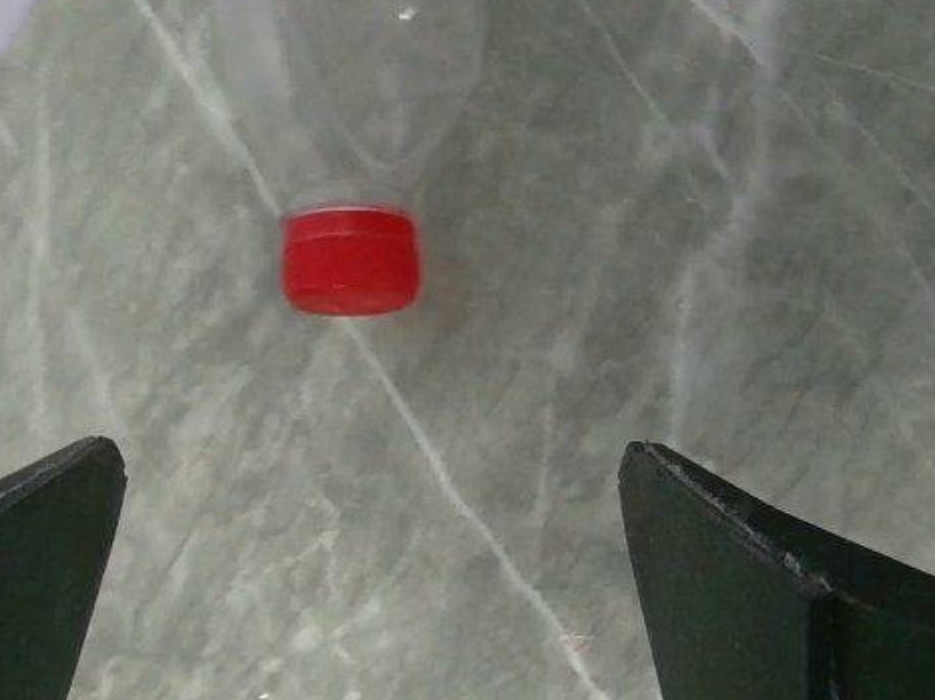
Is advancing the gripper 3 centimetres enough to take its fingertips past the red cap at pixel (350, 245)?
Answer:
no
Determine whether the gripper, moving straight ahead, would miss the red cap at pixel (350, 245) by more than 2 centimetres. Is it so?
Answer:
no
